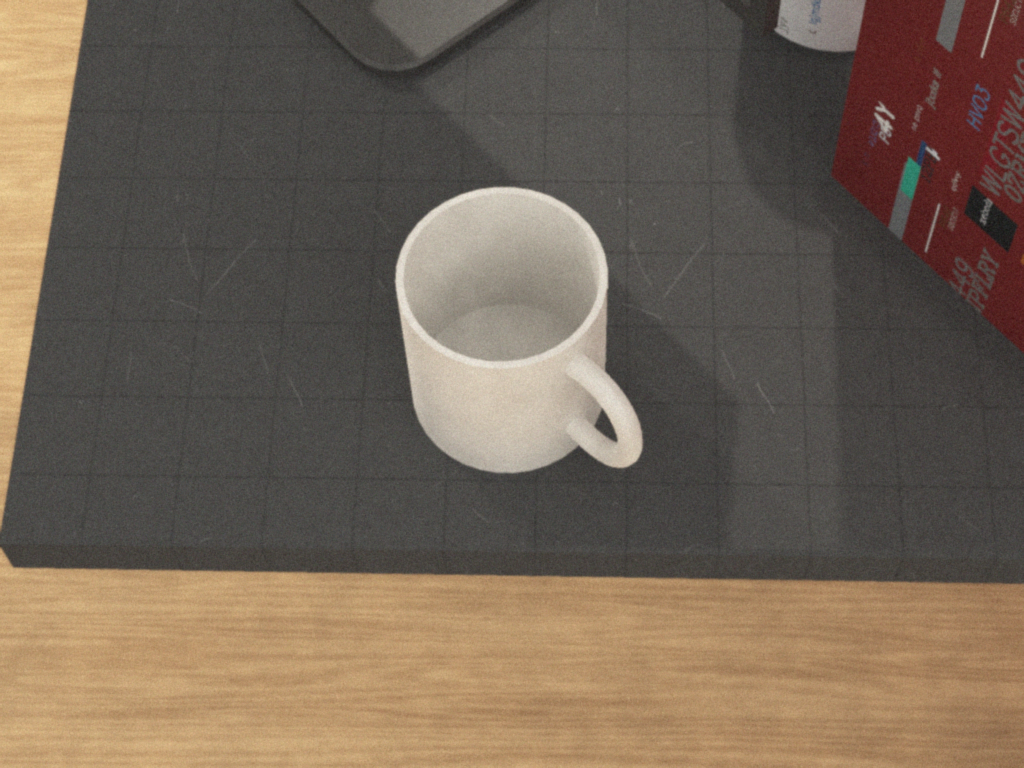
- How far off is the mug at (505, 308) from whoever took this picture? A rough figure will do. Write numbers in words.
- thirty-five inches
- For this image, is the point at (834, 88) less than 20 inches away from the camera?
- no
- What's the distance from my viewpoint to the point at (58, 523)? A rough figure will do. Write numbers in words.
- thirty-three inches
